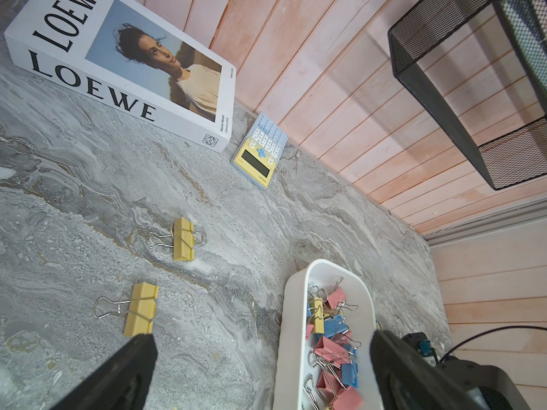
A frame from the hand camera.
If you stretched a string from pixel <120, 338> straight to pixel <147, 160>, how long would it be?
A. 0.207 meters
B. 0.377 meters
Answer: A.
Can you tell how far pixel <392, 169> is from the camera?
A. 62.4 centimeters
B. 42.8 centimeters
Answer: A.
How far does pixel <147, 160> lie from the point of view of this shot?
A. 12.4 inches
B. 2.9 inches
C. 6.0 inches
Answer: A.
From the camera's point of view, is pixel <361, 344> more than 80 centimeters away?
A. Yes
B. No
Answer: B.
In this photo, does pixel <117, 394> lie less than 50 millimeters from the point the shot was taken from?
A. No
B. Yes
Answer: A.
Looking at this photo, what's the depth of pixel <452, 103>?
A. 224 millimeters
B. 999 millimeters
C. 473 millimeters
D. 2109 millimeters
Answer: C.
